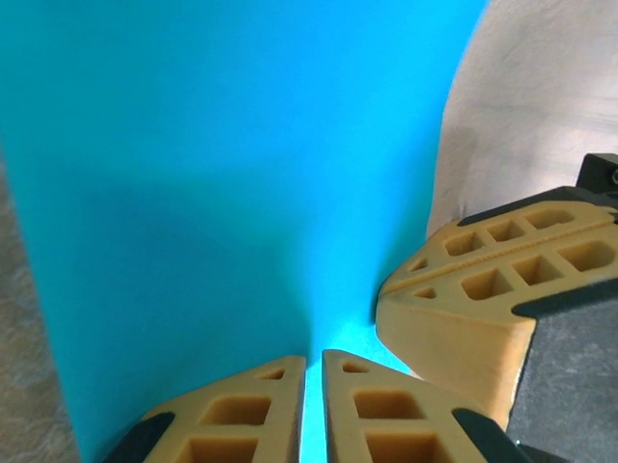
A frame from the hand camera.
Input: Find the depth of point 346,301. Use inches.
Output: Depth: 3.9 in.
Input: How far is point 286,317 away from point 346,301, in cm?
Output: I'd say 2.1 cm.
